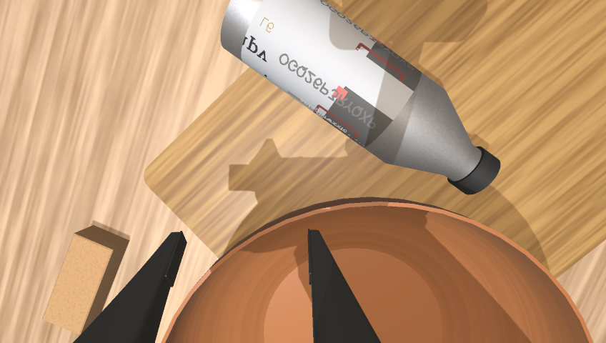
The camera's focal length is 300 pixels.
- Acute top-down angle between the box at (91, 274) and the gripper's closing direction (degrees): 65 degrees
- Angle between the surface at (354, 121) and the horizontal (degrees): 47 degrees
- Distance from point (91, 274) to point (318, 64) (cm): 22 centimeters
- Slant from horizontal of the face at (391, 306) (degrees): 0 degrees
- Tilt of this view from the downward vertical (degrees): 7 degrees
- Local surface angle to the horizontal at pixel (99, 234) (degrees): 90 degrees
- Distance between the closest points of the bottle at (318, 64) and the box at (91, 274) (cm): 16 centimeters
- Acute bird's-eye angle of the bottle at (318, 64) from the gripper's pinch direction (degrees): 36 degrees
